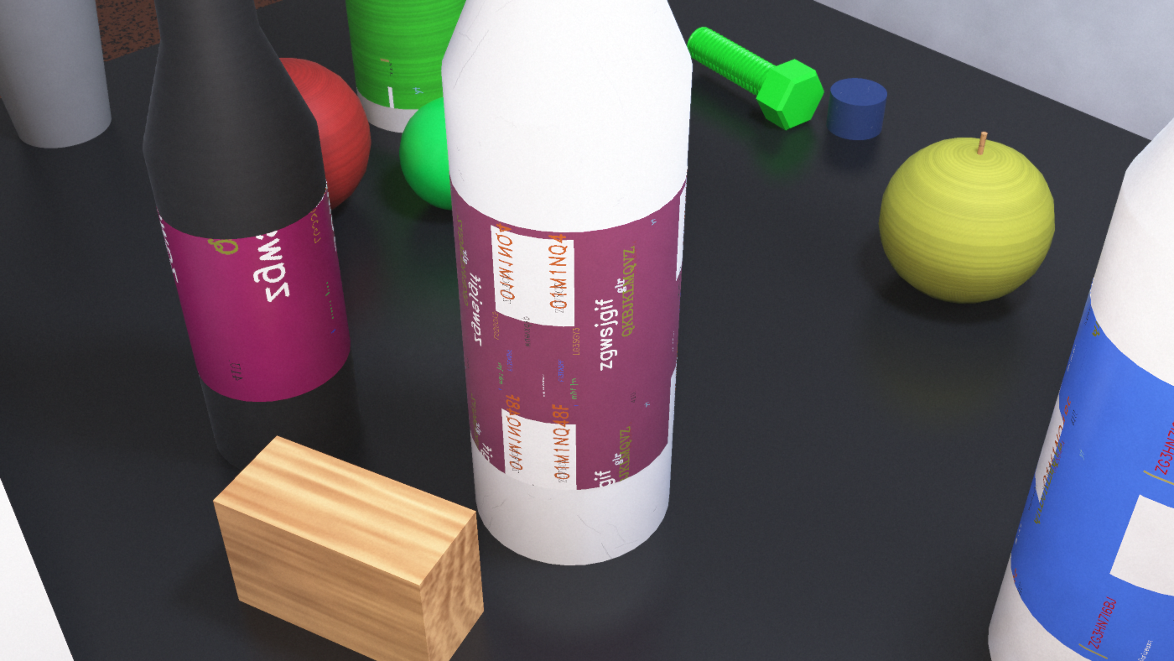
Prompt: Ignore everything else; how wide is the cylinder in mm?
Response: 30 millimetres

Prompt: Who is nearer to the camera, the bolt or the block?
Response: the block

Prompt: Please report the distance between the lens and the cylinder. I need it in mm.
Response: 709 millimetres

